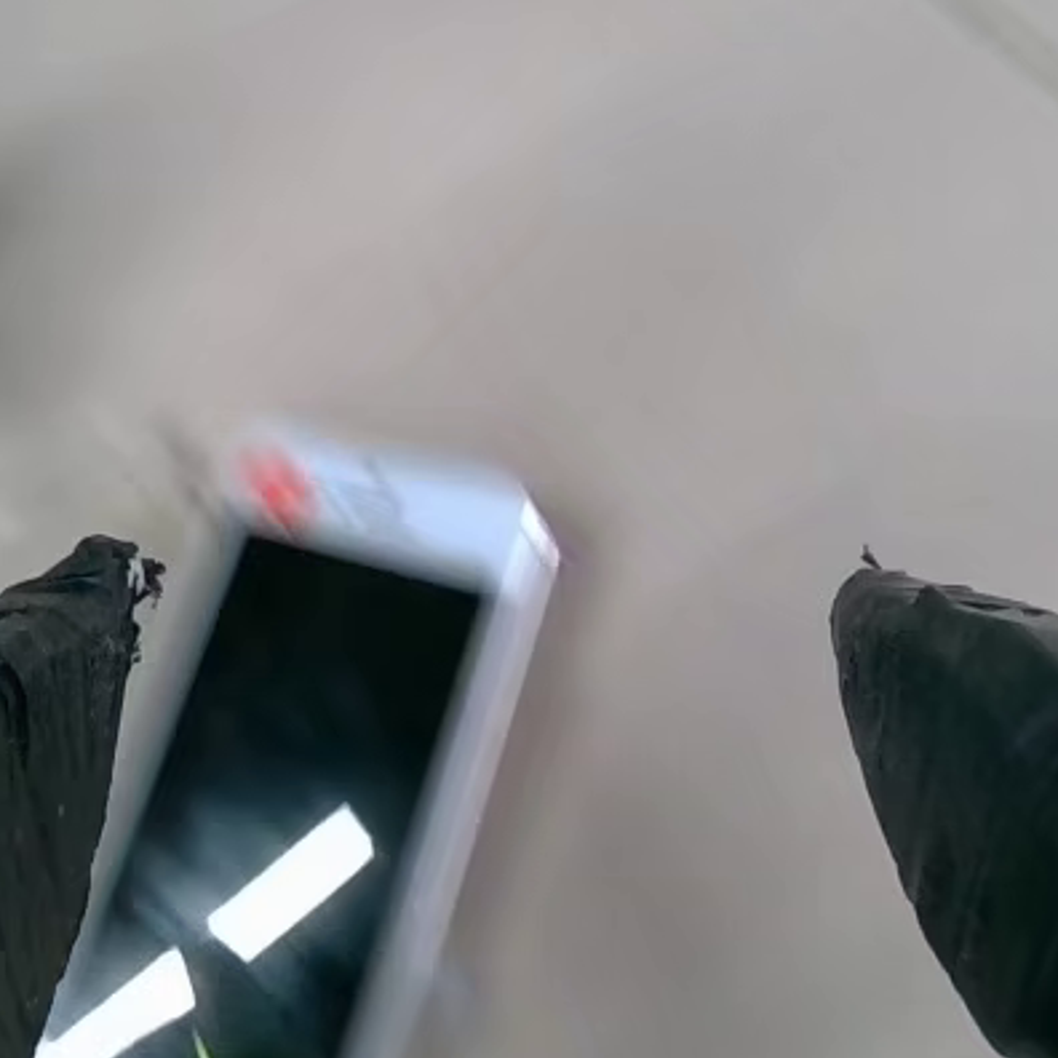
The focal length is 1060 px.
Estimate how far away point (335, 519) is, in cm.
16.8
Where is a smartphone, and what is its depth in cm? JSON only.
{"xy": [166, 1024], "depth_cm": 15.4}
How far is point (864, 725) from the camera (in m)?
0.09
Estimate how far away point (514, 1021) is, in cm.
13.8
